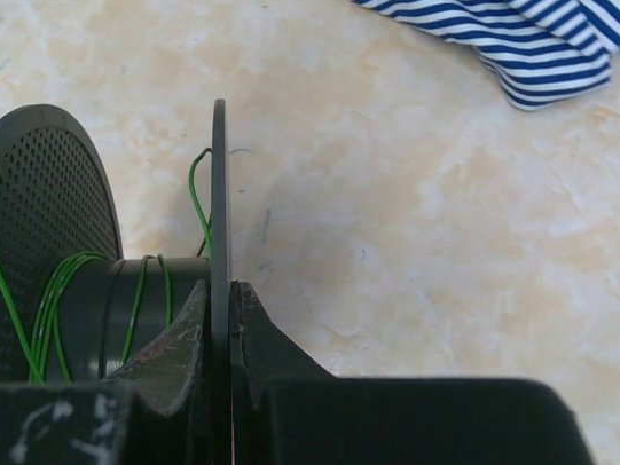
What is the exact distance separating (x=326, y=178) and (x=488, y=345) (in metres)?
0.149

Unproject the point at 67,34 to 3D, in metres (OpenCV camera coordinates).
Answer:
(-0.178, -0.145, 0.339)

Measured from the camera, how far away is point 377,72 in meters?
0.350

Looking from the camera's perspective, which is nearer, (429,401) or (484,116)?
(429,401)

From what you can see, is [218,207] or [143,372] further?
[218,207]

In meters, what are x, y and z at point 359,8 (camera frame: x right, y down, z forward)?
(0.034, -0.158, 0.354)

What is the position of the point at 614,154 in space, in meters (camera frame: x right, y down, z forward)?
(0.198, -0.052, 0.353)

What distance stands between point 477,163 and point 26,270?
0.944ft

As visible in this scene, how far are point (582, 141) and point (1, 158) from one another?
0.349 m

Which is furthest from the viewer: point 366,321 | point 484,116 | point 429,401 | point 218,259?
point 484,116

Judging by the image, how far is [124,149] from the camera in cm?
33.1

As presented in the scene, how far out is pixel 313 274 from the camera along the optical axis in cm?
33.0

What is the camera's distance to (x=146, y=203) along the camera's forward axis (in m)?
0.328

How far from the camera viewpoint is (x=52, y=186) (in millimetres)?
163

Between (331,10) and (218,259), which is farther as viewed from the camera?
(331,10)

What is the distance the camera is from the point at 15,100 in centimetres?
33.0

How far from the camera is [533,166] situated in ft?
1.143

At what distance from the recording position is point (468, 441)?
0.109 ft

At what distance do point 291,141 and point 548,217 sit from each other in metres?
0.175

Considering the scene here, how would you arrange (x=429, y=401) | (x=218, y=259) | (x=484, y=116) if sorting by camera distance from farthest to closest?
1. (x=484, y=116)
2. (x=218, y=259)
3. (x=429, y=401)

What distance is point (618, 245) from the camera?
0.345 metres

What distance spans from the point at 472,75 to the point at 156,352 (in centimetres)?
32.5

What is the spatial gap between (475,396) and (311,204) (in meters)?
0.302
